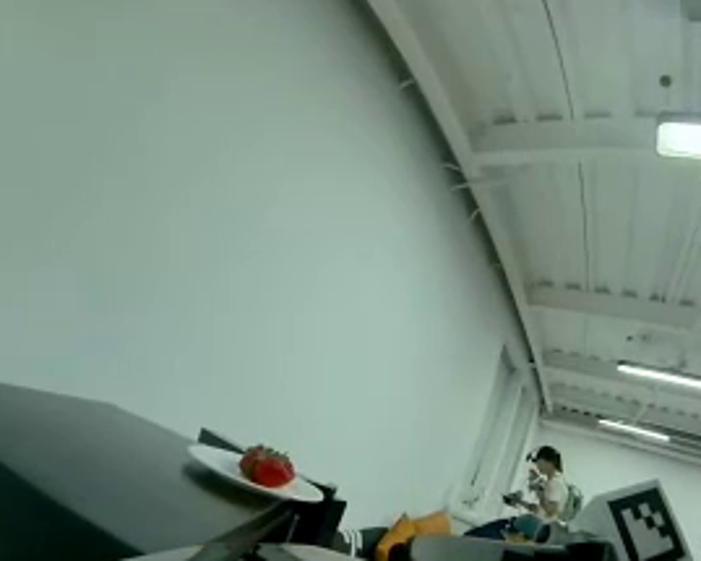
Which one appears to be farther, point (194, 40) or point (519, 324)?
point (519, 324)

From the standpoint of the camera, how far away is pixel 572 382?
474.7 cm

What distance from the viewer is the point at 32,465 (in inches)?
6.71

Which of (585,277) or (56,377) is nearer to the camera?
(56,377)

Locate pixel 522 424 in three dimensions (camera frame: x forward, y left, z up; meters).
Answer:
(4.939, -2.304, -1.770)

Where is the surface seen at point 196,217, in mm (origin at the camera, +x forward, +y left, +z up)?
(987, 394, 175)

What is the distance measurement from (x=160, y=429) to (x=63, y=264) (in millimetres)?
476

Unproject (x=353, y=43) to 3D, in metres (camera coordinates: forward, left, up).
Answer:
(1.584, -0.047, 0.979)

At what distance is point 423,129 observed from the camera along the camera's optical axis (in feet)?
6.931

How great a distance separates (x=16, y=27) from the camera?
0.585 m

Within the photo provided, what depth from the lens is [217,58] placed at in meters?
1.032

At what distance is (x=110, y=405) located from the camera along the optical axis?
1.624 feet

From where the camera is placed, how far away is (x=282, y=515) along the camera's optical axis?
1.145ft

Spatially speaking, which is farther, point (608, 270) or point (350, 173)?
point (608, 270)

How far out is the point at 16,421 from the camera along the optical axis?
0.233 metres

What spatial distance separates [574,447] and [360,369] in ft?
16.500

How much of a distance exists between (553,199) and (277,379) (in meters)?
2.236

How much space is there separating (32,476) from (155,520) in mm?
79

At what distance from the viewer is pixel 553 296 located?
137.20 inches

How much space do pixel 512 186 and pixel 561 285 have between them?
4.226 feet

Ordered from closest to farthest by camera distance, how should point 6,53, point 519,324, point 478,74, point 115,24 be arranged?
point 6,53 < point 115,24 < point 478,74 < point 519,324

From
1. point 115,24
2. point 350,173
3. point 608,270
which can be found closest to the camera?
point 115,24

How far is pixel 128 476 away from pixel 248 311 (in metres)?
0.922
